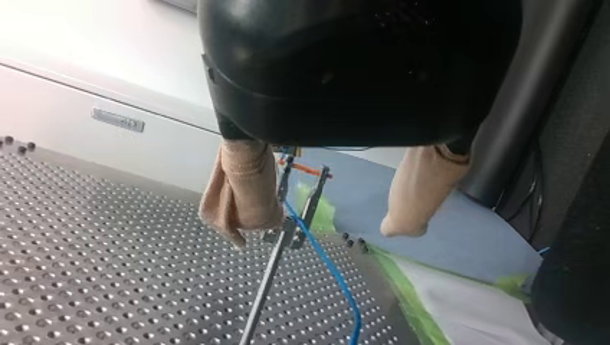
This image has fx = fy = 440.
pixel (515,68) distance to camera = 116.7 centimetres
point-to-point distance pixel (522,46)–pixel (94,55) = 114.6 centimetres
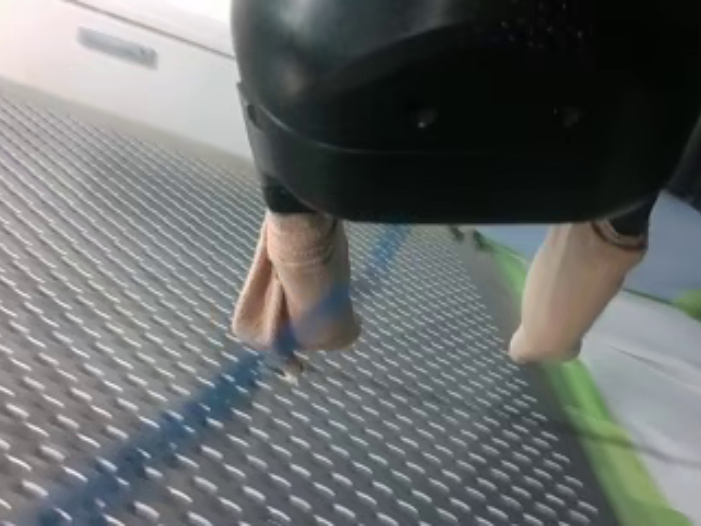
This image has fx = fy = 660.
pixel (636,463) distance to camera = 40.9 centimetres
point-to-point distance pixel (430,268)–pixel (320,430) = 30.3 centimetres
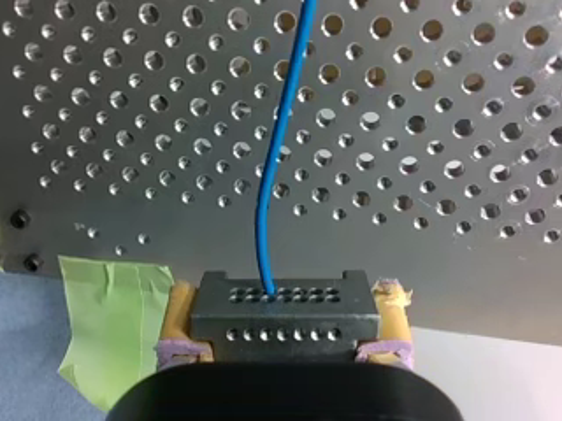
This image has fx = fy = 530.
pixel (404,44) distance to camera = 22.0 centimetres
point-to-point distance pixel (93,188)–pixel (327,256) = 13.0 centimetres
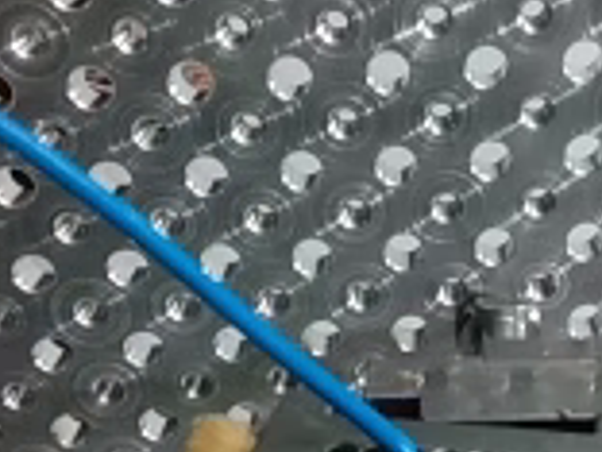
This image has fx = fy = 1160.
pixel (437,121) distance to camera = 23.9 centimetres
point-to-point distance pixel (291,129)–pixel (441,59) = 3.4 centimetres
